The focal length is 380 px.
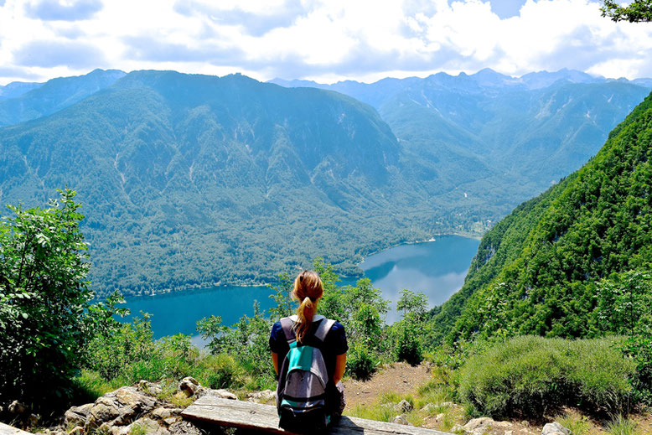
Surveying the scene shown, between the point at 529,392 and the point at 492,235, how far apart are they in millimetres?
68492

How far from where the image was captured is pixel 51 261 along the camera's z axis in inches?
192

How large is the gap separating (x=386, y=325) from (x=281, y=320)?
38.1ft

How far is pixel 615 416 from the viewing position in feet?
16.1

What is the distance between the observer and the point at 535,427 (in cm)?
511

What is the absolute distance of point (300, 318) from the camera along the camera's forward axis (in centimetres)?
334

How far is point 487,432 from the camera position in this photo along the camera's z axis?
4902mm

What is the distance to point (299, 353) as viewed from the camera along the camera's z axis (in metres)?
3.34

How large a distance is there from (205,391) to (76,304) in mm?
2180

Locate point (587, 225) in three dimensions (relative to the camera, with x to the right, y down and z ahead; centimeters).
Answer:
(1389, 45, 2000)

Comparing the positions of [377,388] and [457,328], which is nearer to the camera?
[377,388]

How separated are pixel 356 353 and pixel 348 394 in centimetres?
131

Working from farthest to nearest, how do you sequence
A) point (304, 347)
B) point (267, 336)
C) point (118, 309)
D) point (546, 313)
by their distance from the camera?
1. point (546, 313)
2. point (267, 336)
3. point (118, 309)
4. point (304, 347)

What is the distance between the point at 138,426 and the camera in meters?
4.39

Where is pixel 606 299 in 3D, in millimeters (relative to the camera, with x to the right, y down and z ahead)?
(6088, 1784, 8164)

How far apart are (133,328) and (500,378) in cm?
1543

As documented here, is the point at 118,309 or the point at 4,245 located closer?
the point at 4,245

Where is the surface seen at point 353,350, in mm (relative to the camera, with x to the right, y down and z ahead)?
(714, 3492, 9852)

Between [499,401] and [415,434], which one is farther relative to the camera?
[499,401]

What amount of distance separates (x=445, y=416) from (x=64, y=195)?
644cm

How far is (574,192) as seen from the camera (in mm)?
24484

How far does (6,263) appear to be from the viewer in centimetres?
473

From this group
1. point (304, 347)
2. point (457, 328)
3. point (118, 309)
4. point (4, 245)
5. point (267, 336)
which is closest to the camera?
point (304, 347)
